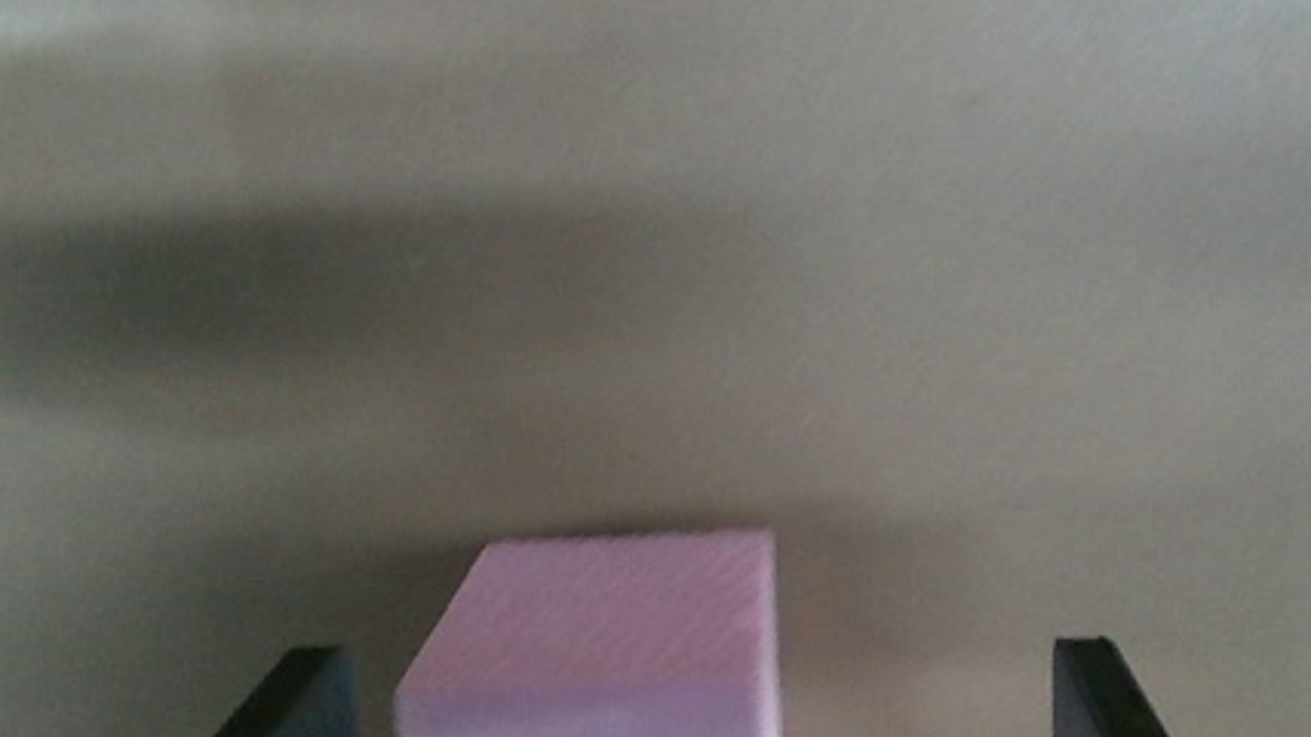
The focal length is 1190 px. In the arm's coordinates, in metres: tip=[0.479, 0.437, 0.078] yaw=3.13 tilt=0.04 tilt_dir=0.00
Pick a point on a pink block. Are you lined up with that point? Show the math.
Pink block: pixel (591, 692)
Spot straight below the gripper: (748, 466)
Gap right in the picture ≈ -0.021 m
Gap up in the picture ≈ -0.015 m
Picture right, in the arm's axes = (cos(yaw), sin(yaw)) = (cos(3.13), sin(3.13)) = (-1.000, 0.012)
Picture up, in the arm's axes = (-sin(yaw), cos(yaw)) = (-0.012, -1.000)
Move = gap right × picture right + gap up × picture up = -0.021 × (-1.000, 0.012) + (-0.015) × (-0.012, -1.000) = (0.021, 0.015) m
New position = tip + move = (0.479, 0.437) + (0.021, 0.015) = (0.500, 0.452) m
Distance to move = √(0.021² + 0.015²) = 0.026 m
Lined up (within 0.02 m)? 0.026 ≥ 0.02, so no
